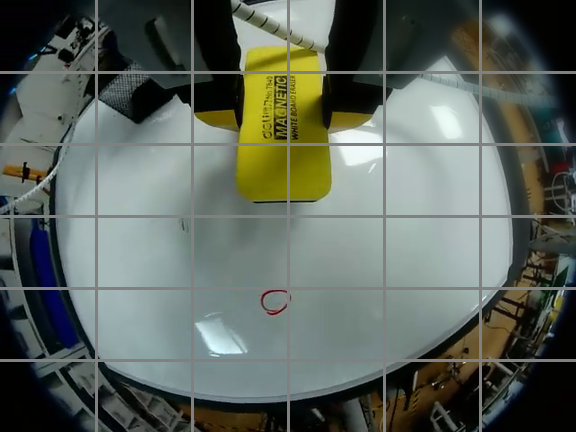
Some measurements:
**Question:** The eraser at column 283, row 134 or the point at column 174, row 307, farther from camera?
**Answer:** the point at column 174, row 307

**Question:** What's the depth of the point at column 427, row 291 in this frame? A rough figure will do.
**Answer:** around 145 millimetres

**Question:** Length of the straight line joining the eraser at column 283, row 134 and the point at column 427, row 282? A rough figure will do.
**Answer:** around 197 millimetres

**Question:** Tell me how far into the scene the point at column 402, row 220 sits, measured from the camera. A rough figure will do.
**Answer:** around 150 millimetres

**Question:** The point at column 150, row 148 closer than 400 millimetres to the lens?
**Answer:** yes

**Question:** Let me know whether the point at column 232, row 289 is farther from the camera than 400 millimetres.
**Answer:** no

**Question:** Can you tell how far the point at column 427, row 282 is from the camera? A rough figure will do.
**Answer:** around 146 millimetres

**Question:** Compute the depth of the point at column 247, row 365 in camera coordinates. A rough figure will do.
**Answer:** around 154 millimetres

